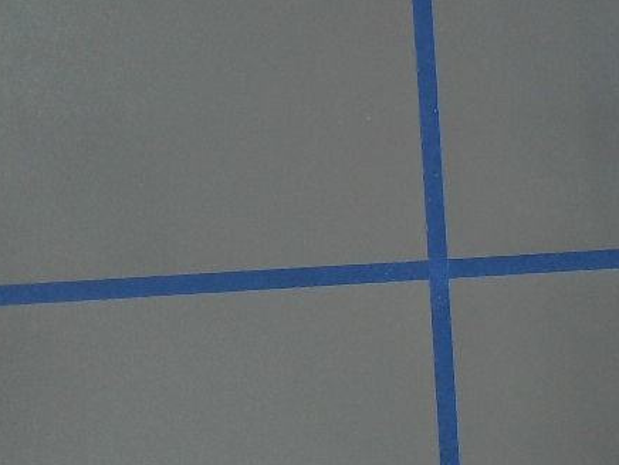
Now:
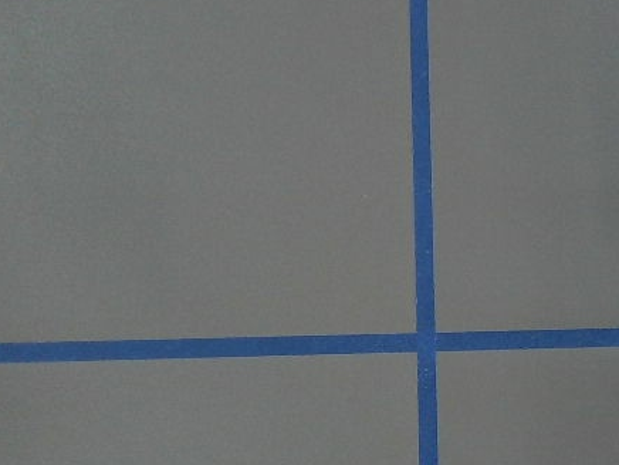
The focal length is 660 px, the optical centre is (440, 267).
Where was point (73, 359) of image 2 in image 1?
[74, 298]
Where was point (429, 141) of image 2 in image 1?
[434, 58]
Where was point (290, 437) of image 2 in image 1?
[303, 370]
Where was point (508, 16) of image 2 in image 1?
out of view
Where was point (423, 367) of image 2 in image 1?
[436, 295]
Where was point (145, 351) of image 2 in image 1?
[149, 289]
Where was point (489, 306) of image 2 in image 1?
[502, 230]
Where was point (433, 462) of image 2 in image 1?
[450, 391]
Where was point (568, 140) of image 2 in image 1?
[581, 51]
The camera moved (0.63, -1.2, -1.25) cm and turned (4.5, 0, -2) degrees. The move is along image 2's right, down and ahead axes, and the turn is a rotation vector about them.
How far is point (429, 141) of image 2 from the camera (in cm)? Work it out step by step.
In image 1: (434, 58)
Lens distortion: small
With the camera's turn undone = (434, 58) rotated by (-4.5, 0, 2) degrees = (440, 114)
Disparity in y = 114 − 141 = -27 px
Pixels from centre = 114 − 267 = -153 px
Depth = (focal length × move down − pixels from centre × move ahead) / disparity = (660 × (-1.2) − (-153) × (-1.25)) / (-27) = (-792 − 191.25) / (-27) = -983.25 / (-27) = 36.4 cm
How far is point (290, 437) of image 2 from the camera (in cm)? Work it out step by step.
In image 1: (303, 370)
Lens distortion: small
With the camera's turn undone = (303, 370) rotated by (-4.5, 0, 2) degrees = (296, 419)
Disparity in y = 419 − 437 = -18 px
Pixels from centre = 419 − 267 = 152 px
Depth = (focal length × move down − pixels from centre × move ahead) / disparity = (660 × (-1.2) − 152 × (-1.25)) / (-18) = (-792 − (-190)) / (-18) = -602 / (-18) = 33.4 cm
